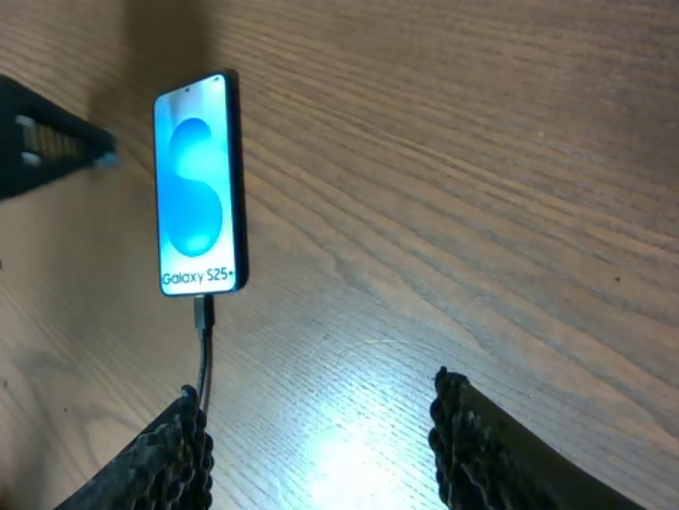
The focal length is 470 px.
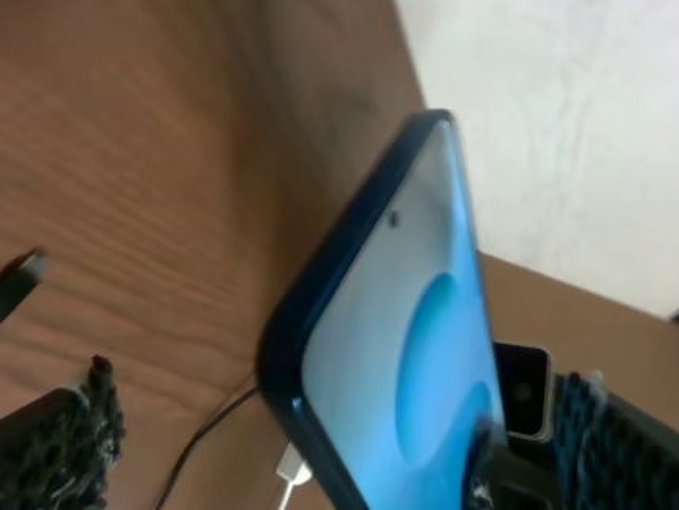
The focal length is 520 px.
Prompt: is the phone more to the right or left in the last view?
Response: right

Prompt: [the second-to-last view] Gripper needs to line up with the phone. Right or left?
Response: left

